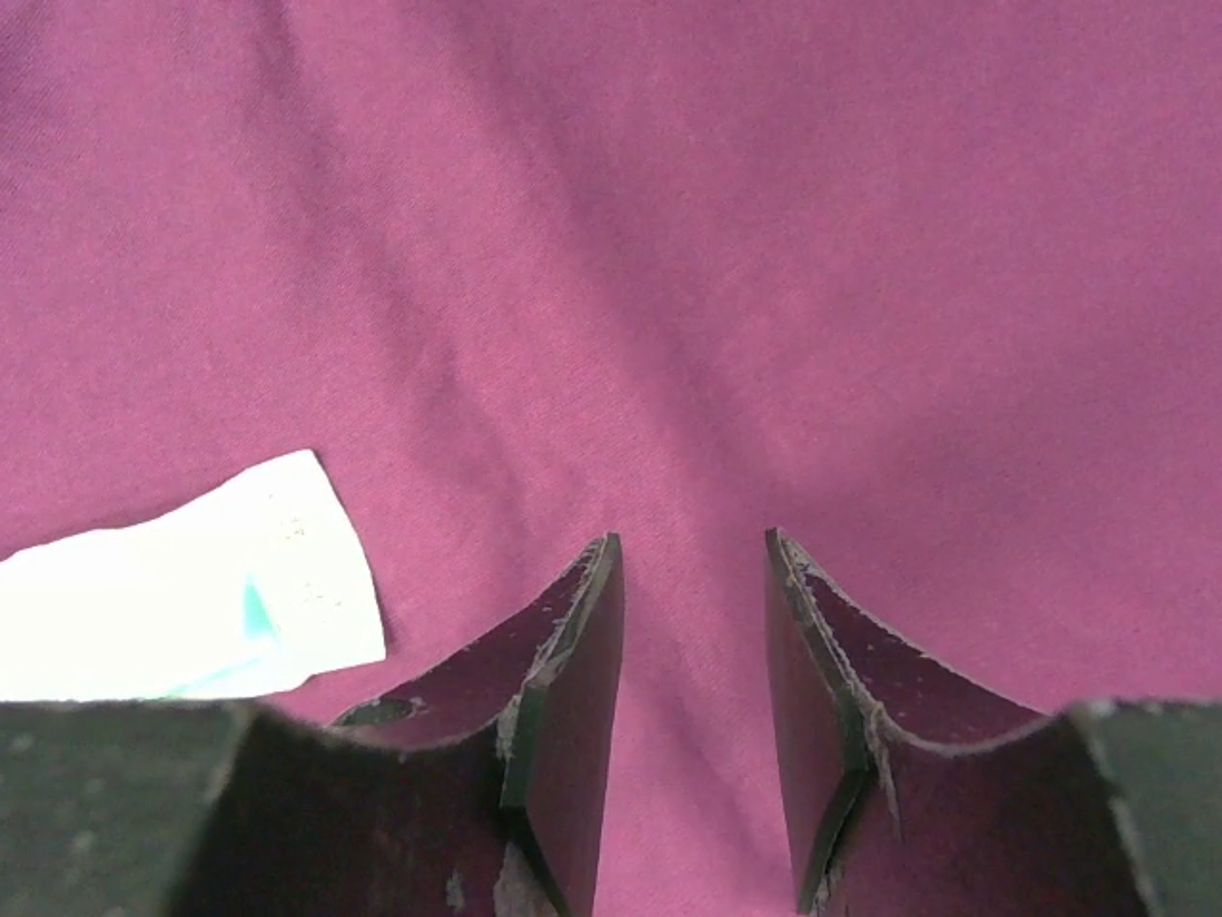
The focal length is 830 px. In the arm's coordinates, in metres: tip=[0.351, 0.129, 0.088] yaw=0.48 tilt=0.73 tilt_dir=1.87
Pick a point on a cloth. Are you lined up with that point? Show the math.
Cloth: pixel (993, 287)
Going straight down, the gripper lands at: (649, 475)
Offset right in the image: about 0.096 m
Offset up in the image: about 0.050 m
Image right, in the arm's axes = (cos(yaw), sin(yaw)) = (cos(0.48), sin(0.48)) = (0.887, 0.462)
Image up, in the arm's axes = (-sin(yaw), cos(yaw)) = (-0.462, 0.887)
Move = offset right * image right + offset up * image up = 0.096 * (0.887, 0.462) + 0.050 * (-0.462, 0.887) = (0.062, 0.089) m
New position = tip + move = (0.351, 0.129) + (0.062, 0.089) = (0.413, 0.218) m
Length of the move = sqrt(0.062^2 + 0.089^2) = 0.108 m
Lined up (within 0.02 m)? 0.108 >= 0.02, so no
